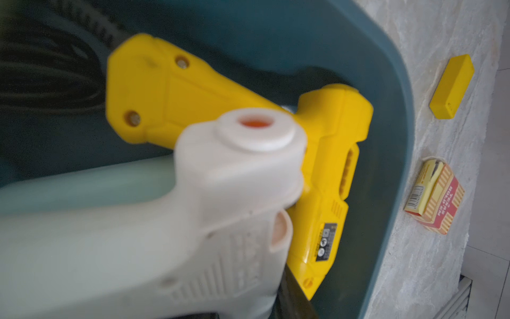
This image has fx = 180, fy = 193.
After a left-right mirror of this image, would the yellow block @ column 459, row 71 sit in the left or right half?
Left
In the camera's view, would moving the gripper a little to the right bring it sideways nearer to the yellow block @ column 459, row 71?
Yes
